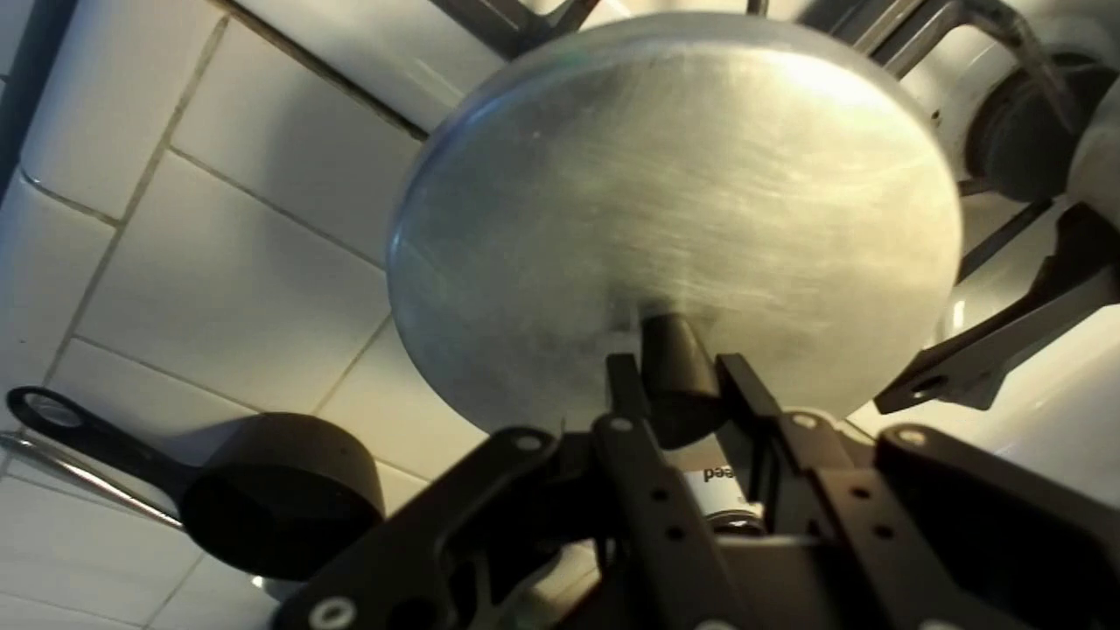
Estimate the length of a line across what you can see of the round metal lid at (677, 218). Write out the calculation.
True span ≈ 13.8 cm
Endpoints: (392, 234), (958, 204)
Span in pixels = √((958 - 392)² + (234 - 204)²) = 567 px
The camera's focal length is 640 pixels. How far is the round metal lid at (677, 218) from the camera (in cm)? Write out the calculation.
Distance from the camera = focal length × true span / span in pixels = 640 × 13.8 / 567 = 15.6 cm
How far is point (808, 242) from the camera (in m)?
0.159
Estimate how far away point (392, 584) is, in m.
0.086
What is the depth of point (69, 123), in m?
0.242
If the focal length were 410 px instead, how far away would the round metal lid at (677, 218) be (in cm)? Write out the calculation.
Distance from the camera = focal length × true span / span in pixels = 410 × 13.8 / 567 = 10.0 cm
